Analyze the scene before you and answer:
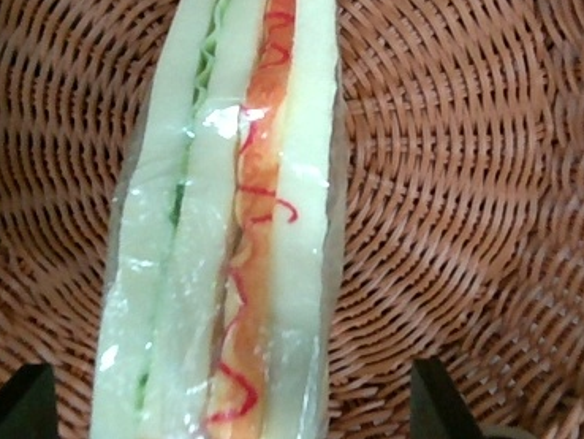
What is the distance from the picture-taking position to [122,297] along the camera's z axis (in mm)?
144

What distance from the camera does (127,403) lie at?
0.135 metres

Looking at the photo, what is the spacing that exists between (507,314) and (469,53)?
3.82 inches

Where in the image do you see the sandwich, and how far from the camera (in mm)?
(227,286), 141 mm

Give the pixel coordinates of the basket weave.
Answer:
[530,145]

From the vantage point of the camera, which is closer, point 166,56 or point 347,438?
point 166,56

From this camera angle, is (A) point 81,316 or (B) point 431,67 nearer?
(B) point 431,67

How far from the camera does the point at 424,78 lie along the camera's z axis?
0.208m

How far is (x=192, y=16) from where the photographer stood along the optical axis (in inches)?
7.04

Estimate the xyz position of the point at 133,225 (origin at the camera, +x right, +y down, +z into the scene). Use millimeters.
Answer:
(-38, 1, 150)

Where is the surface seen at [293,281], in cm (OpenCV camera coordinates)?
(0.0, 1.4, 14.2)

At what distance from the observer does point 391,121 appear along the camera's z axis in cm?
21.4

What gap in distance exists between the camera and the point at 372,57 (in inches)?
8.24

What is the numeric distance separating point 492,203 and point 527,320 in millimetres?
44

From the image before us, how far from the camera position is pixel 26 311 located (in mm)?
247

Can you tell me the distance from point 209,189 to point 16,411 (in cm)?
6.2

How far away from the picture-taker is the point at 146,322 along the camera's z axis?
0.462 feet

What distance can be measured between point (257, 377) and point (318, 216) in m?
0.040

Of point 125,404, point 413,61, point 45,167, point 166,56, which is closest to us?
point 125,404
